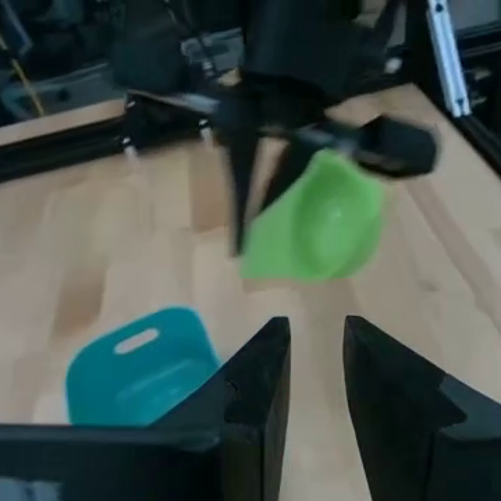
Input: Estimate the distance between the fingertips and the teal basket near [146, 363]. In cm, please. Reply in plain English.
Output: 28.5 cm in a straight line.
